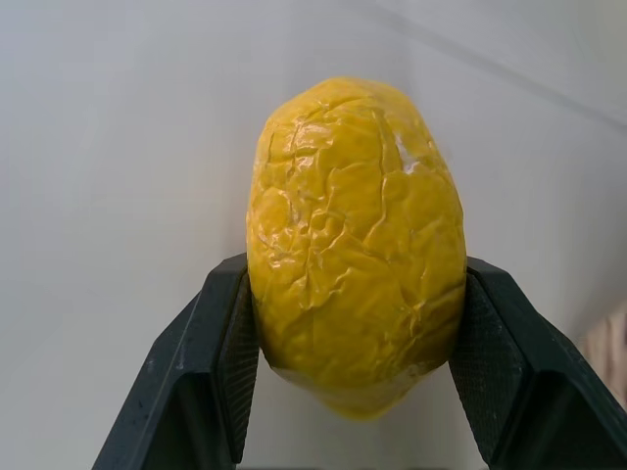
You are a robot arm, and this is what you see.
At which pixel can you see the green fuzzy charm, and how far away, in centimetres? No green fuzzy charm in view
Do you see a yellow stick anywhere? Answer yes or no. No
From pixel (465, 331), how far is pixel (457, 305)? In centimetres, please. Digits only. 0.7
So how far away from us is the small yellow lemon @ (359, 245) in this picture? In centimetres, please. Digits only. 6.9
